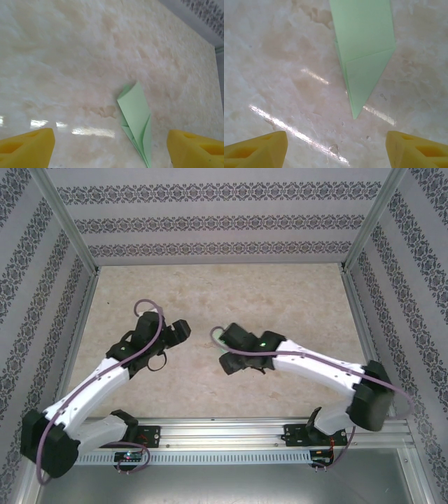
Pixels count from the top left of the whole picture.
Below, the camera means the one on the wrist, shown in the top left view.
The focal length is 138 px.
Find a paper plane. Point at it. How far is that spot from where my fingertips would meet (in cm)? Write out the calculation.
Where the fingertips would meet: at (110, 135), depth ≈ 9.4 cm
Paper plane: at (137, 117), depth ≈ 32.6 cm
Forward = object depth − fingertip depth = 32.6 − 9.4 = 23.2 cm
Right of the fingertips ≈ 6.4 cm
Down from the fingertips ≈ 4.2 cm
Total distance = √(forward² + right² + down²) = √(23.2² + 6.4² + 4.2²) = 24.4 cm
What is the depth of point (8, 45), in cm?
21.6
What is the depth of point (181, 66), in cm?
48.3
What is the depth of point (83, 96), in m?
0.267
